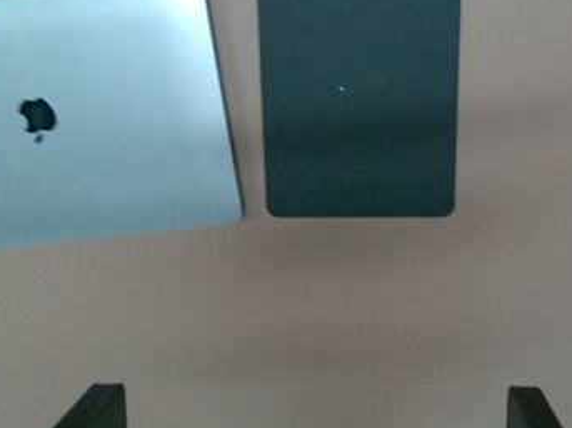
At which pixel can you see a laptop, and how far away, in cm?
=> (x=45, y=107), 55.4 centimeters
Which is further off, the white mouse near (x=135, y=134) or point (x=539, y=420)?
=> White mouse not visible
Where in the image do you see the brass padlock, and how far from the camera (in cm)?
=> No brass padlock in this image
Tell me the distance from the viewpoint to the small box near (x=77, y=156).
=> No small box in this image
